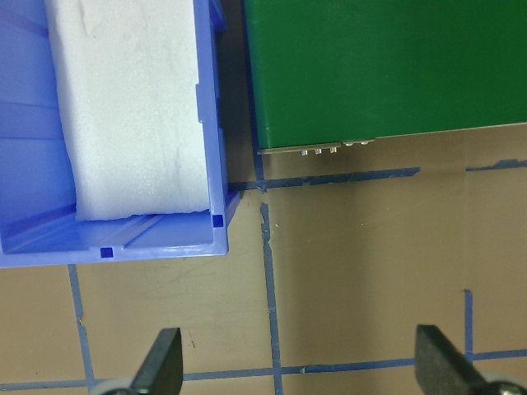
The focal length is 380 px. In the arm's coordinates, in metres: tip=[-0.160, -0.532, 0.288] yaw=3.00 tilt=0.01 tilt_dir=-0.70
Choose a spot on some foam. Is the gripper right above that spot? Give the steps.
Foam: pixel (125, 58)
Going straight down, the gripper lands at: (280, 220)
Error right in the image ≈ -0.158 m
Error up in the image ≈ 0.181 m
Image right, in the arm's axes = (cos(yaw), sin(yaw)) = (cos(3.00), sin(3.00)) = (-0.990, 0.141)
Image up, in the arm's axes = (-sin(yaw), cos(yaw)) = (-0.141, -0.990)
Move = error right × image right + error up × image up = -0.158 × (-0.990, 0.141) + 0.181 × (-0.141, -0.990) = (0.131, -0.201) m
Goal = tip + move = (-0.160, -0.532) + (0.131, -0.201) = (-0.029, -0.733) m
Distance to move = √(0.131² + (-0.201)²) = 0.240 m
Lined up (within 0.02 m)? 0.240 ≥ 0.02, so no
